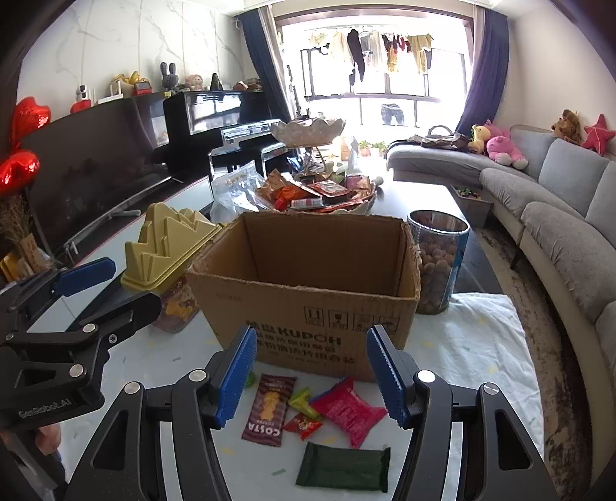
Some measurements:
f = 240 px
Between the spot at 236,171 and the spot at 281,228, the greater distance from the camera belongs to the spot at 236,171.
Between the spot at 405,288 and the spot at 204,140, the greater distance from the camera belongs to the spot at 204,140.
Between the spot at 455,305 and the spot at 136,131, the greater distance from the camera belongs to the spot at 136,131.
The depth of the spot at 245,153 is 188 cm.
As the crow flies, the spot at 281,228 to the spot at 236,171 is 33 cm.
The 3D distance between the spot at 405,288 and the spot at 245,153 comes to 205 cm.
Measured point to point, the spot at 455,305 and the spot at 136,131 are 196 cm apart.
